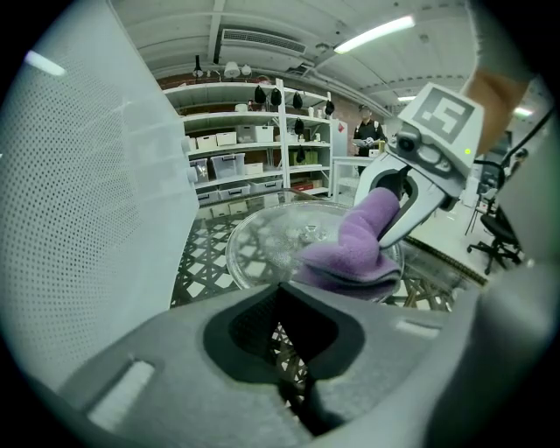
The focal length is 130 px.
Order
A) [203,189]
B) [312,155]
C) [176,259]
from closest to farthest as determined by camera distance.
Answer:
1. [176,259]
2. [203,189]
3. [312,155]

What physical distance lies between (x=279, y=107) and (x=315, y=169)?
1132mm

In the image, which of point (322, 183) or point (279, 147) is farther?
point (322, 183)

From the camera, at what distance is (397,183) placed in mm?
139

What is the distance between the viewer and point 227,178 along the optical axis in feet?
5.234

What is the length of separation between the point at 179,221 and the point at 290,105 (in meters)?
2.883

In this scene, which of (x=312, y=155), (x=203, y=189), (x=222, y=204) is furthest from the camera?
(x=312, y=155)

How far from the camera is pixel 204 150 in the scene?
1.348 metres

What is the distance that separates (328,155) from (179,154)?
2503 mm

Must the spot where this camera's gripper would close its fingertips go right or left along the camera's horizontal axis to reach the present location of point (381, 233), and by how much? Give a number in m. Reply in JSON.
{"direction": "right", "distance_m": 0.106}

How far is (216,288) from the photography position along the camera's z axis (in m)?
0.136

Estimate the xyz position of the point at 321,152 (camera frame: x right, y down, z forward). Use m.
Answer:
(0.807, -1.285, 2.290)

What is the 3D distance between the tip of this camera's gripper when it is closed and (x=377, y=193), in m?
0.128

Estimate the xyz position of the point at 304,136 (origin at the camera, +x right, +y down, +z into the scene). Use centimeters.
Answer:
(53.0, -172.4, 241.4)

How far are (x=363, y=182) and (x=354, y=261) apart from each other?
0.108 metres

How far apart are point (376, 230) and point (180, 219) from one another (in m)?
0.256

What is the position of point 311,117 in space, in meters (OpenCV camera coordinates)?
(0.502, -1.608, 1.737)

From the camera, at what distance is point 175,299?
0.378 feet

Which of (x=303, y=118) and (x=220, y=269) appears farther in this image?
(x=303, y=118)

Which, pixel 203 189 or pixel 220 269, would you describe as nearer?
pixel 220 269

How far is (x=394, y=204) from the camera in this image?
11.7cm

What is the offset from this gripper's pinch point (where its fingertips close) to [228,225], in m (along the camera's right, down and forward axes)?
(-0.119, -0.042, 0.172)

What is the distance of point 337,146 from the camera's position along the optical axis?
218.1cm

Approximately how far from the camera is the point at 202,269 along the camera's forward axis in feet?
0.534

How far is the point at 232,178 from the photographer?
63.74 inches

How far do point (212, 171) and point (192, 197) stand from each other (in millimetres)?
1569
